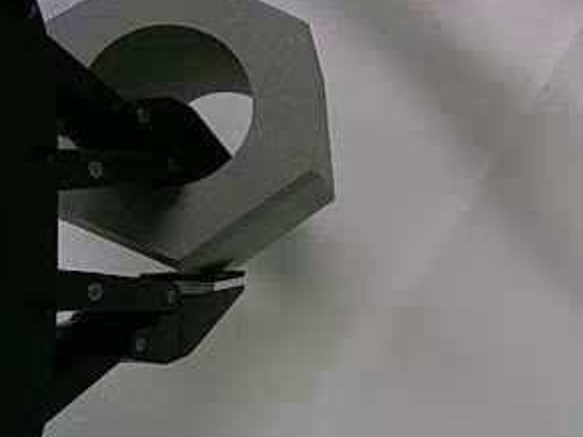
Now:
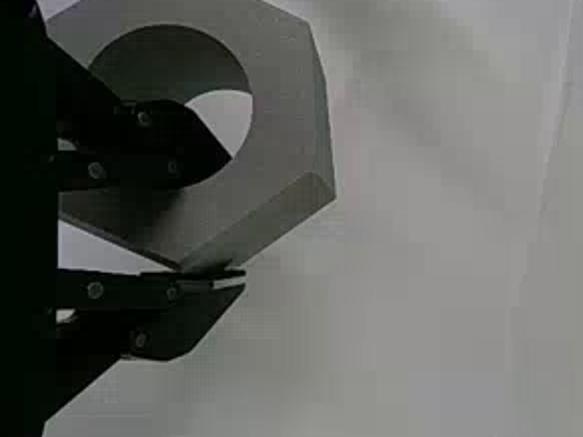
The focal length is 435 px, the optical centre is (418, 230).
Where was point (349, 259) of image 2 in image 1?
[444, 416]
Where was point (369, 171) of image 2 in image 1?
[484, 305]
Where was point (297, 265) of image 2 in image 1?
[380, 419]
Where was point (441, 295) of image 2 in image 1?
out of view
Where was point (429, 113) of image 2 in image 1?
[565, 237]
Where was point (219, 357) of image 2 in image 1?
out of view
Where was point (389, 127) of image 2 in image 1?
[515, 253]
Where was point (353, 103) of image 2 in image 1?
[476, 223]
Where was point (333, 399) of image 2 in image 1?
out of view
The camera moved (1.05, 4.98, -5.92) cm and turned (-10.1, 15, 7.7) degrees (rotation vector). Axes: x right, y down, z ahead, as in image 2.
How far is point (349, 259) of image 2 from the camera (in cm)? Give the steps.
Match in image 1: (444, 416)
Lens distortion: small
Corrected for the turn = (444, 416) rotated by (10.1, -15, -7.7) degrees = (350, 335)
Disparity in y = 335 - 259 = 76 px
Pixels from centre = 335 - 230 = 105 px
Depth = (focal length × move down - pixels from centre × move ahead) / disparity = (435 × 4.98 - 105 × (-5.92)) / 76 = (2166.3 - (-621.6)) / 76 = 2787.9 / 76 = 36.7 cm
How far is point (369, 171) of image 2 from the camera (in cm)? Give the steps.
Match in image 1: (484, 305)
Lens distortion: small
Corrected for the turn = (484, 305) rotated by (10.1, -15, -7.7) degrees = (373, 225)
Disparity in y = 225 - 171 = 54 px
Pixels from centre = 225 - 230 = -5 px
Depth = (focal length × move down - pixels from centre × move ahead) / disparity = (435 × 4.98 - (-5) × (-5.92)) / 54 = (2166.3 - 29.6) / 54 = 2136.7 / 54 = 39.6 cm
